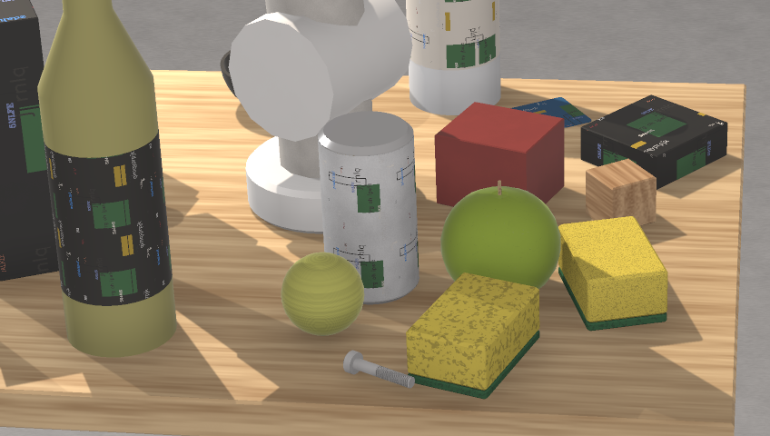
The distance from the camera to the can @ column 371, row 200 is 1.6 meters.
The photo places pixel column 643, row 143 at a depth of 1.8 meters.
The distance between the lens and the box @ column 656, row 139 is 1.8 meters.
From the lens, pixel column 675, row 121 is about 1.8 meters away.
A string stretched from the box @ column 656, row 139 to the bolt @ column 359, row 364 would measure 0.4 meters.
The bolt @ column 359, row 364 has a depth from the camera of 1.5 meters.
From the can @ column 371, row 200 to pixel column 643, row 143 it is 0.3 meters.
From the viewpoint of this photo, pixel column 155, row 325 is 1.6 meters away.
